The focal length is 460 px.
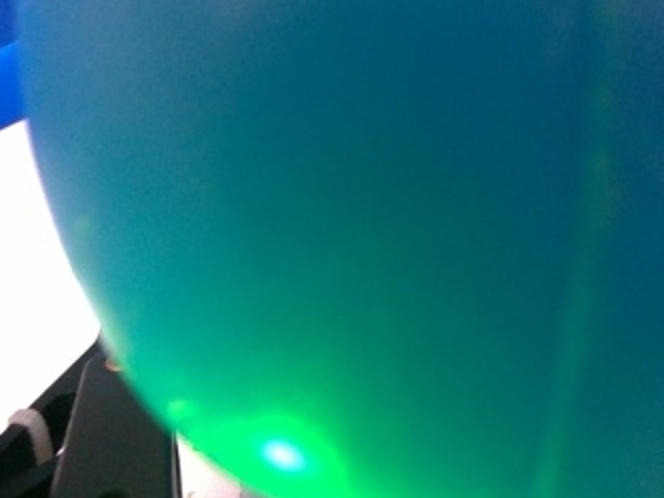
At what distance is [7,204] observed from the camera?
0.752 feet

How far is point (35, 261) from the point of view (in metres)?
0.20

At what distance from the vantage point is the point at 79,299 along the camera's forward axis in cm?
19.1

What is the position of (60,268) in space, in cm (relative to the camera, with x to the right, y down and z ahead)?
(-12.4, 0.9, 20.2)

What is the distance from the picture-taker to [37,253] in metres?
0.21

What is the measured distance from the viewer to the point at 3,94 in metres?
0.27

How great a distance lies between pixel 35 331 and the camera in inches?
7.09

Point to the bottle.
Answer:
[385,206]

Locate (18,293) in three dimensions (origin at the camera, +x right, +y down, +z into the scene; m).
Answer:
(-0.138, 0.020, 0.193)

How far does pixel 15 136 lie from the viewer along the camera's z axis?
0.27 meters

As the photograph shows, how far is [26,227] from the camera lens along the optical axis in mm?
219
